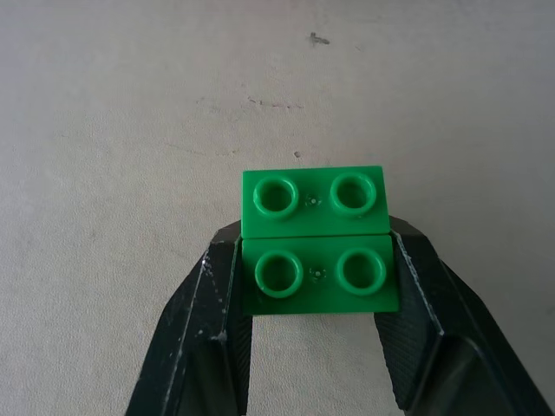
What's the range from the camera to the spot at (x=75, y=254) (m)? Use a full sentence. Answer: From where the picture was taken, the spot at (x=75, y=254) is about 0.104 m away.
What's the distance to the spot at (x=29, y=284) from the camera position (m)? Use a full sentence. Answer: The depth of the spot at (x=29, y=284) is 0.100 m.
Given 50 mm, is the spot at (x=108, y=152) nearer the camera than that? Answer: No
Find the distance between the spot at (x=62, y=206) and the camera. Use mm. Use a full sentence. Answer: In this image, the depth of the spot at (x=62, y=206) is roughly 109 mm.
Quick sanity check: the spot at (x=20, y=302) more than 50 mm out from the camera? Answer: Yes
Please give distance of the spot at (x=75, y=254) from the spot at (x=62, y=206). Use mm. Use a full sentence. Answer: The actual distance between the spot at (x=75, y=254) and the spot at (x=62, y=206) is close to 17 mm.
